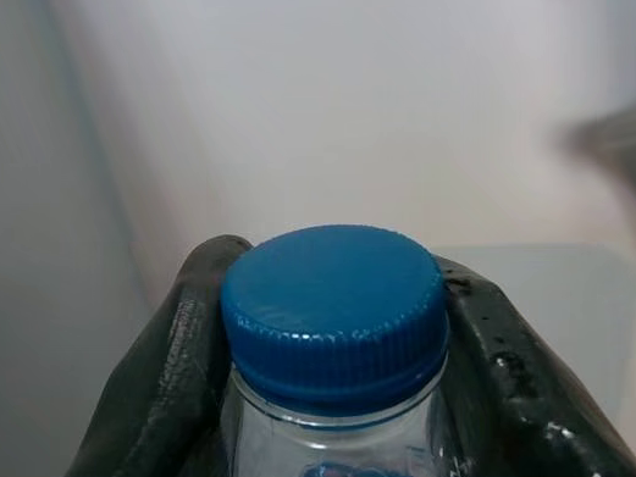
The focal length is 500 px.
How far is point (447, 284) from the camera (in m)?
0.07
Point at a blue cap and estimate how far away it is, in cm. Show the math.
Location: (335, 314)
Edge pixels: (227, 334), (443, 307)
Apparent span = √((443 − 227)² + (334 − 307)²) = 218 px
Actual span ≈ 2.9 cm
Depth = focal length × actual span ÷ apparent span = 500 × 2.9 ÷ 218 = 6.7 cm
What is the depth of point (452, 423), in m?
0.07
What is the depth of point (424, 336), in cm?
6.5
